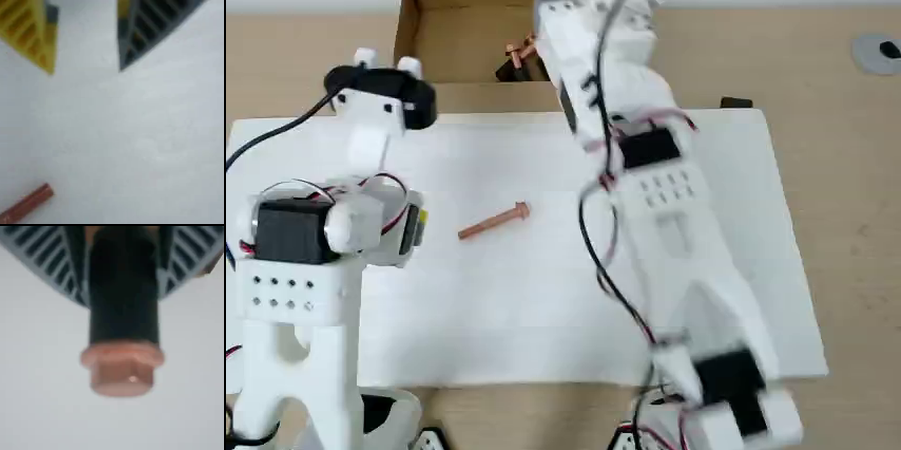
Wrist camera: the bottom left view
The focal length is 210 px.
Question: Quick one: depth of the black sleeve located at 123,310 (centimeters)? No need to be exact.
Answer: Roughly 10 cm from the viewpoint.

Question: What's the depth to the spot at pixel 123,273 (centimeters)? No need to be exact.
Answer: About 11 cm from the camera.

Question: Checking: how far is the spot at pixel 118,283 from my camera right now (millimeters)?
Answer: Its depth is about 107 mm.

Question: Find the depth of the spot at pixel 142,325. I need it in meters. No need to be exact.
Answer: The spot at pixel 142,325 sits about 0.10 m away.

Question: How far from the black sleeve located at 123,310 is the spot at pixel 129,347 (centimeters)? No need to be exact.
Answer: They're about 2 cm apart.

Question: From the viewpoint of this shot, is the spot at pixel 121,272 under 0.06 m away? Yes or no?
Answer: No

